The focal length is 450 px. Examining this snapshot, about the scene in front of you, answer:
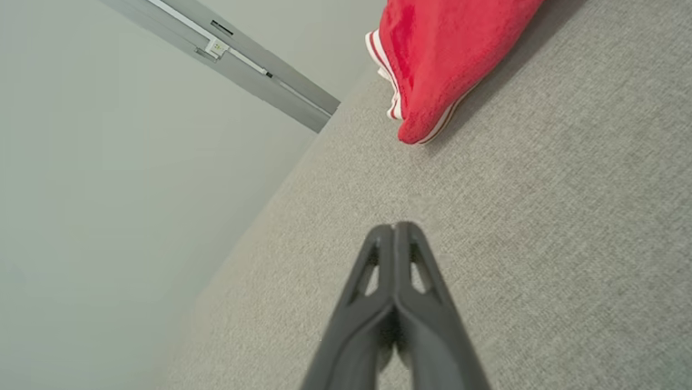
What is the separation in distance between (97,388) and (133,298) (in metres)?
0.29

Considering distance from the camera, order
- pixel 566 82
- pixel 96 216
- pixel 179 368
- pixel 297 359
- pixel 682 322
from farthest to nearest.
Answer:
pixel 96 216 > pixel 179 368 > pixel 297 359 > pixel 566 82 > pixel 682 322

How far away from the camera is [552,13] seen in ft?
0.84

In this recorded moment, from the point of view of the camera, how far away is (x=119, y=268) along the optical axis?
0.90m

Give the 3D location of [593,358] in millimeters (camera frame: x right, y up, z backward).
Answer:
(88, -59, -154)

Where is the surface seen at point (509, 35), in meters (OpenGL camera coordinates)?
(0.086, 0.085, -0.234)

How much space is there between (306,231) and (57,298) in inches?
28.73

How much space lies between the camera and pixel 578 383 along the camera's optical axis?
15.5 cm

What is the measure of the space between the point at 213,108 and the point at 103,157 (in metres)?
0.20

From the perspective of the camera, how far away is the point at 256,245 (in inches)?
19.75

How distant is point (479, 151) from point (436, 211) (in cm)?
4.2

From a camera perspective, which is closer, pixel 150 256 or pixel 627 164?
pixel 627 164

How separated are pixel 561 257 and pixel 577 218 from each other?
18mm

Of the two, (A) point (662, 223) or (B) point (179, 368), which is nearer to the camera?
(A) point (662, 223)

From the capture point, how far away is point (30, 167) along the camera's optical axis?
0.77m

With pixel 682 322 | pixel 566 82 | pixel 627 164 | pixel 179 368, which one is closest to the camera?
pixel 682 322

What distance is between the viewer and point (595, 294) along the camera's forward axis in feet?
0.53

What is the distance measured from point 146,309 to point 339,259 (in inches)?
30.89

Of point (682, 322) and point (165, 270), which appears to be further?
point (165, 270)

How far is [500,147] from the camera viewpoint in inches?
9.36

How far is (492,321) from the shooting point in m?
0.19

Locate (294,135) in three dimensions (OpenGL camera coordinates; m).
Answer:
(-0.094, 0.110, -0.836)

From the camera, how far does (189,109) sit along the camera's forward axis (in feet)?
2.56
